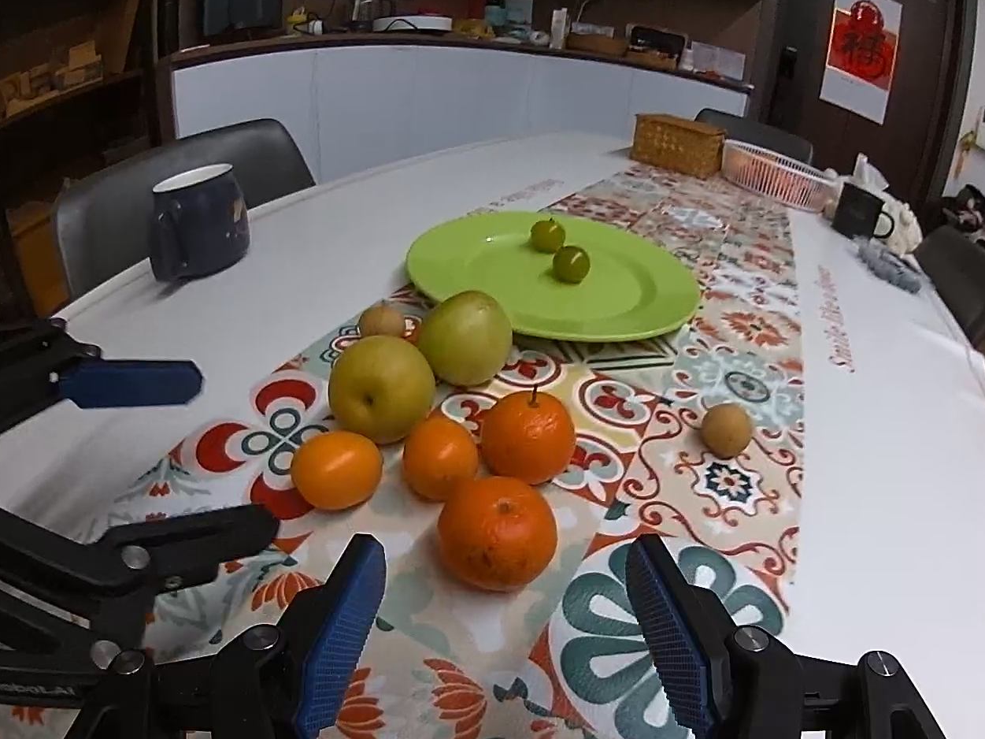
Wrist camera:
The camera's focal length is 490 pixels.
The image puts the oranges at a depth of 15.5 centimetres.
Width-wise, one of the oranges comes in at 4.1 centimetres.
